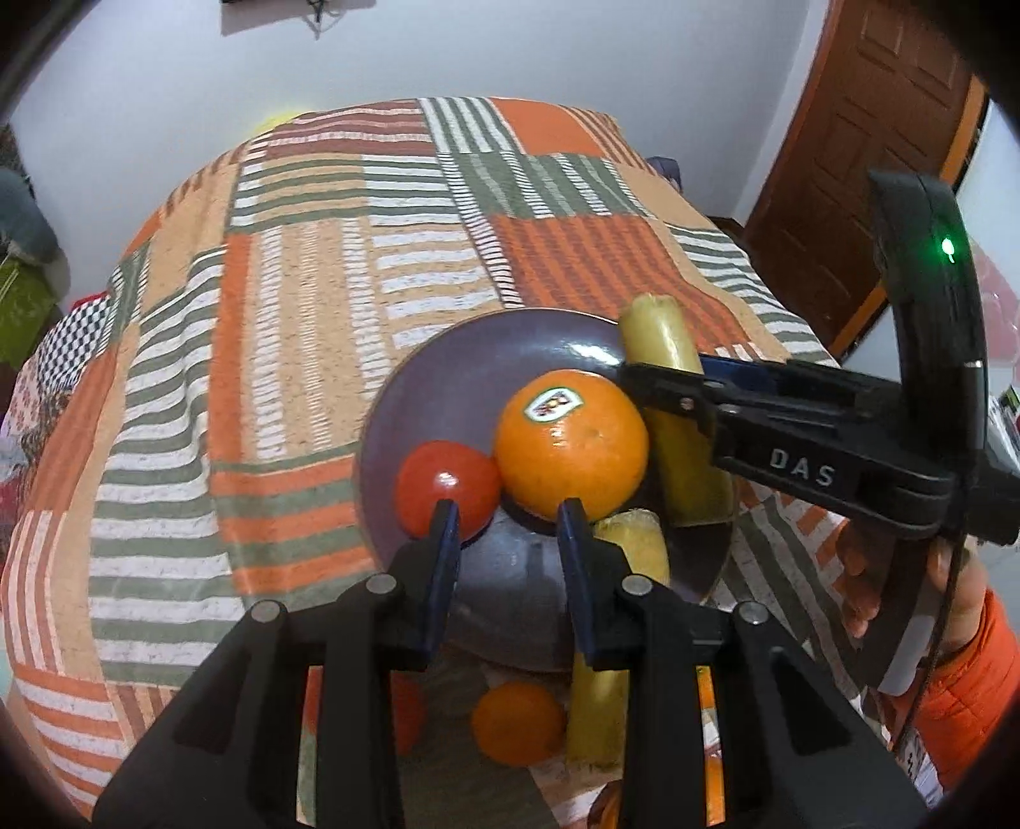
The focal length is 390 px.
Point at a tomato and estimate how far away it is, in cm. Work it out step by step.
Position in the image: (440, 470)
Edges: (395, 486), (499, 493)
Size in the image = √((499 - 395)² + (493 - 486)²) = 104 px
True size ≈ 4.2 cm
Depth = focal length · true size / size in the image = 390 · 4.2 / 104 = 15.8 cm
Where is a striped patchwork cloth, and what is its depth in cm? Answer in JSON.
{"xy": [189, 473], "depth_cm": 17.2}
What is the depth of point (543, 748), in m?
0.102
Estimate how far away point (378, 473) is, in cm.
17.4
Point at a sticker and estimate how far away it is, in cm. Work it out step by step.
Position in the image: (554, 404)
Edges: (530, 419), (574, 390)
Size in the image = √((574 - 530)² + (419 - 390)²) = 53 px
True size ≈ 2.1 cm
Depth = focal length · true size / size in the image = 390 · 2.1 / 53 = 15.5 cm
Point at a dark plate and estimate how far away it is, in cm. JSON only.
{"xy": [451, 389], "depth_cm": 20.5}
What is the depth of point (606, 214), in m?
0.347
